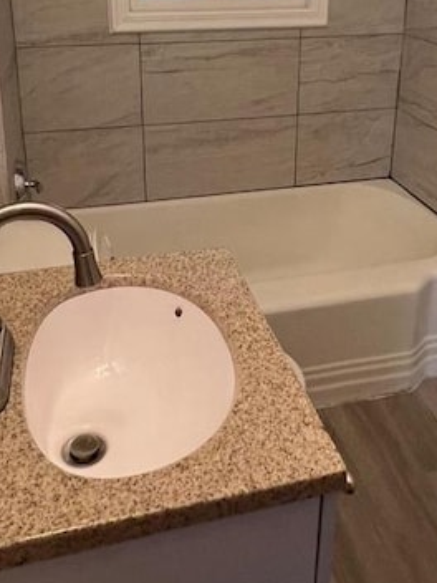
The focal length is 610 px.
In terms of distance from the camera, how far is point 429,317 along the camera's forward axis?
2.09m

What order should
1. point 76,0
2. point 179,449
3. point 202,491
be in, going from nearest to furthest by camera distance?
point 202,491
point 179,449
point 76,0

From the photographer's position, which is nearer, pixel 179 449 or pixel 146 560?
pixel 146 560

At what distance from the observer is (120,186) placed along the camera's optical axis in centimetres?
248

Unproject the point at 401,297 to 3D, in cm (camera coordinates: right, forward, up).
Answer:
(59, 199, 0)

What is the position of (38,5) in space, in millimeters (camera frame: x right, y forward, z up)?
(-655, 2037, 1034)

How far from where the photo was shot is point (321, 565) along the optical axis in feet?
2.95

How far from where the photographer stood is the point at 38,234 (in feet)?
5.47

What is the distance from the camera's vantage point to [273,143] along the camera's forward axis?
8.26 feet

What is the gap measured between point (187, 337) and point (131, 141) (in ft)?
4.85

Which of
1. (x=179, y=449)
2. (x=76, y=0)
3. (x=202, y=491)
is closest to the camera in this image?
(x=202, y=491)

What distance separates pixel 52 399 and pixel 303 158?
179 cm

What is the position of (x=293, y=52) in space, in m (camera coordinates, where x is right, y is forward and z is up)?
(0.31, 2.31, 0.98)

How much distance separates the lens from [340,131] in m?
2.55

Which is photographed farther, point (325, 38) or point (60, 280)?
point (325, 38)

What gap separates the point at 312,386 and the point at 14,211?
1.44 meters

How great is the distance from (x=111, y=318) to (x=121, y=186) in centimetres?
142

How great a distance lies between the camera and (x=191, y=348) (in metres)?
1.10

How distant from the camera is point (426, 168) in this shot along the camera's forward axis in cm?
239

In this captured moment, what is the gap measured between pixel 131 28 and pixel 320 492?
6.07ft

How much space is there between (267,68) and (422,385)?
4.26 ft

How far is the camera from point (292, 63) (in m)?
2.34

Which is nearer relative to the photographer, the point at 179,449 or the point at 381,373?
the point at 179,449
